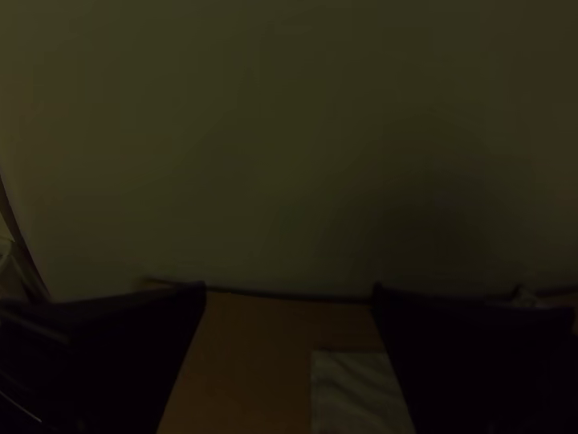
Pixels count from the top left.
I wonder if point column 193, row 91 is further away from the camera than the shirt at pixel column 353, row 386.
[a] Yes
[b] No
b
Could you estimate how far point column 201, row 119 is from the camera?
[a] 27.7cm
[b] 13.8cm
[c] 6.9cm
a
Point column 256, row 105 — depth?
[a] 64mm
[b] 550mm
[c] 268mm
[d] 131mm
c
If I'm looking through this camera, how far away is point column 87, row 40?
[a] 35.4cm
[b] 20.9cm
b
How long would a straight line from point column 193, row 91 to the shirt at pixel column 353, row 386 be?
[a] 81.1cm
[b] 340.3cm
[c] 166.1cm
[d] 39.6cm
d
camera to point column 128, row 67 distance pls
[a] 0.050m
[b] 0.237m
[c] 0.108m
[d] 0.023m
b
